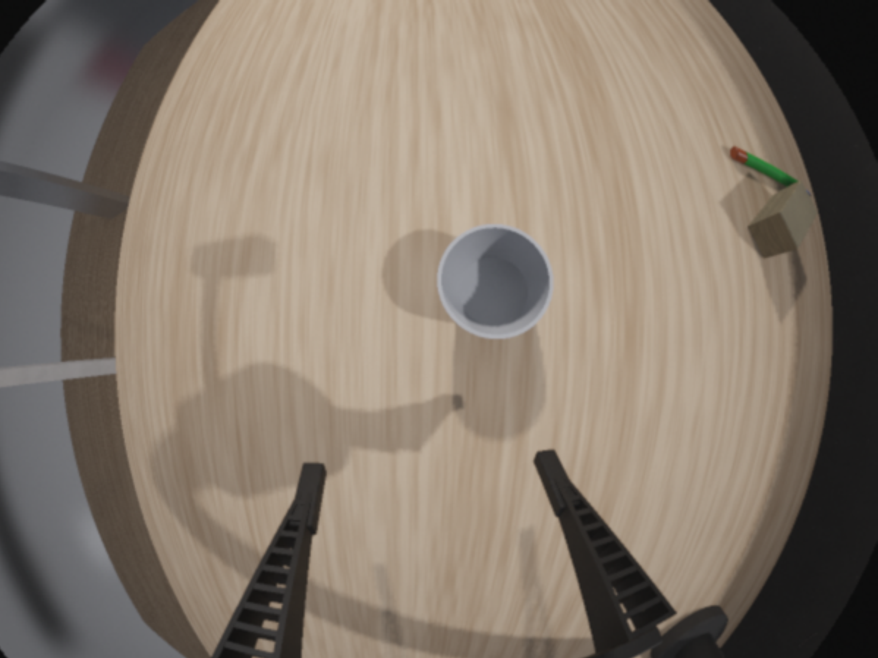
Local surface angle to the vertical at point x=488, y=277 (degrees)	90
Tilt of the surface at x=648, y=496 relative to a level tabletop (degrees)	0
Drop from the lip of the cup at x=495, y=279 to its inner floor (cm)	4
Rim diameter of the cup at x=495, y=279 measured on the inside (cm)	5
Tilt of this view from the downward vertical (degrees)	8
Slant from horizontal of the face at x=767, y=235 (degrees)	90
